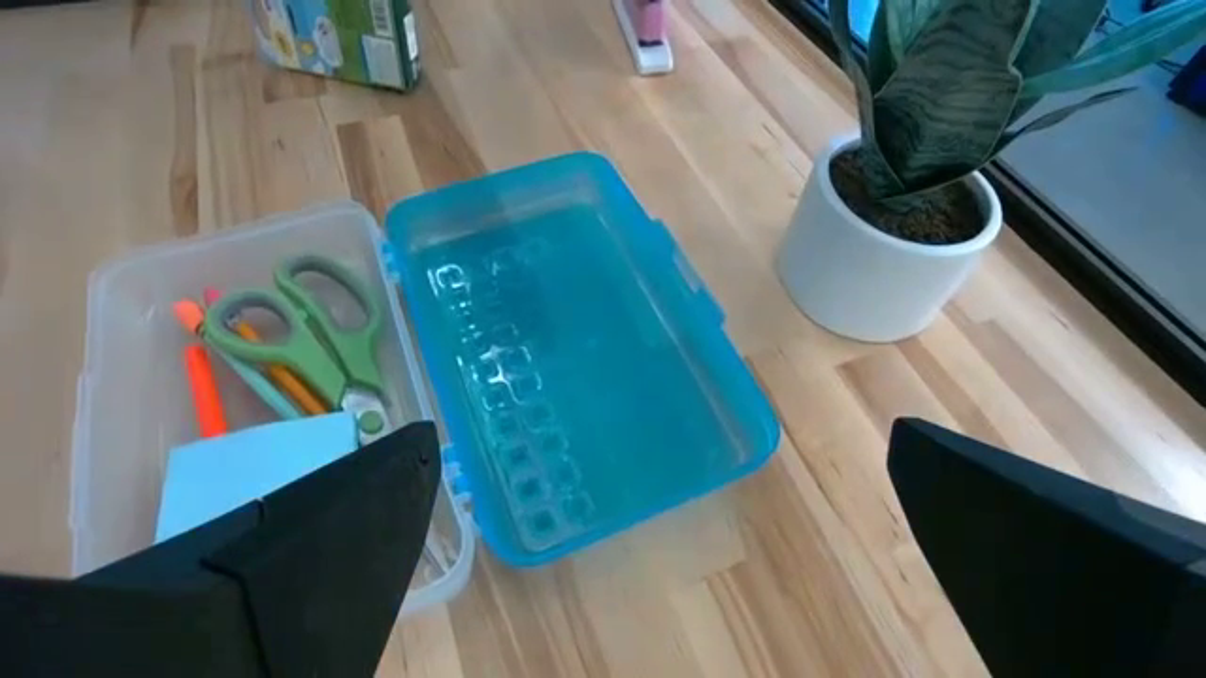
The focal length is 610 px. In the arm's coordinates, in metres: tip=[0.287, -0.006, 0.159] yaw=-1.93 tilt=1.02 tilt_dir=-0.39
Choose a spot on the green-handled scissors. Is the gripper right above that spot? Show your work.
Green-handled scissors: at (328, 351)
Spot straight below the gripper: (623, 646)
Offset right in the picture ~ -0.146 m
Offset up in the picture ~ 0.127 m
Picture right, in the arm's axes = (cos(yaw), sin(yaw)) = (cos(-1.93), sin(-1.93)) = (-0.352, -0.936)
Picture up, in the arm's axes = (-sin(yaw), cos(yaw)) = (0.936, -0.352)
Move = offset right * picture right + offset up * picture up = -0.146 * (-0.352, -0.936) + 0.127 * (0.936, -0.352) = (0.170, 0.092) m
New position = tip + move = (0.287, -0.006) + (0.170, 0.092) = (0.457, 0.086) m
Distance to move = sqrt(0.170**2 + 0.092**2) = 0.193 m
Lined up (within 0.02 m)? 0.193 >= 0.02, so no
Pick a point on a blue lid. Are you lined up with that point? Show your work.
Blue lid: at (605, 407)
Spot straight below the gripper: (623, 646)
Offset right in the picture ~ -0.008 m
Offset up in the picture ~ 0.108 m
Picture right, in the arm's axes = (cos(yaw), sin(yaw)) = (cos(-1.93), sin(-1.93)) = (-0.352, -0.936)
Picture up, in the arm's axes = (-sin(yaw), cos(yaw)) = (0.936, -0.352)
Move = offset right * picture right + offset up * picture up = -0.008 * (-0.352, -0.936) + 0.108 * (0.936, -0.352) = (0.104, -0.031) m
New position = tip + move = (0.287, -0.006) + (0.104, -0.031) = (0.391, -0.037) m
Distance to move = sqrt(0.104**2 + (-0.031)**2) = 0.109 m
Lined up (within 0.02 m)? 0.109 >= 0.02, so no
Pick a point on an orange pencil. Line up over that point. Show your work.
Orange pencil: at (211, 420)
Spot straight below the gripper: (623, 646)
Offset right in the picture ~ -0.190 m
Offset up in the picture ~ 0.087 m
Picture right, in the arm's axes = (cos(yaw), sin(yaw)) = (cos(-1.93), sin(-1.93)) = (-0.352, -0.936)
Picture up, in the arm's axes = (-sin(yaw), cos(yaw)) = (0.936, -0.352)
Move = offset right * picture right + offset up * picture up = -0.190 * (-0.352, -0.936) + 0.087 * (0.936, -0.352) = (0.148, 0.147) m
New position = tip + move = (0.287, -0.006) + (0.148, 0.147) = (0.435, 0.141) m
Distance to move = sqrt(0.148**2 + 0.147**2) = 0.209 m
Lined up before the move (within 0.02 m)? 0.209 >= 0.02, so no
